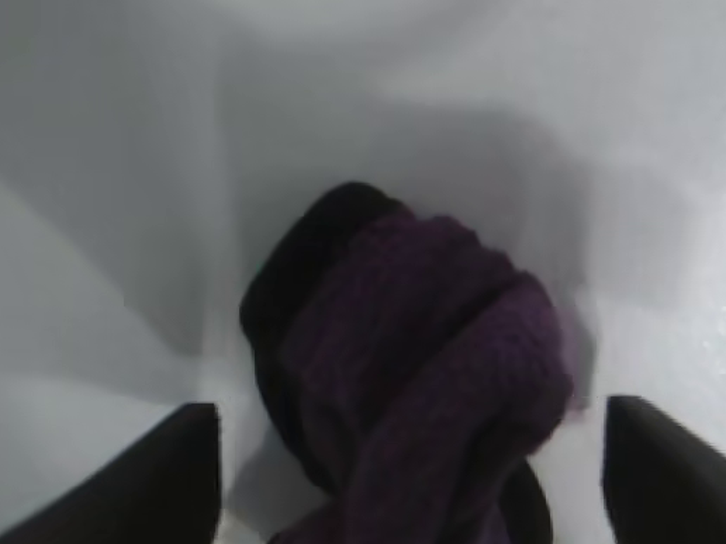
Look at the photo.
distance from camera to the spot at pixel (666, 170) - 12.3 cm
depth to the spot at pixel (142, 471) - 9.5 cm
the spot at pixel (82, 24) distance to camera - 12.8 cm
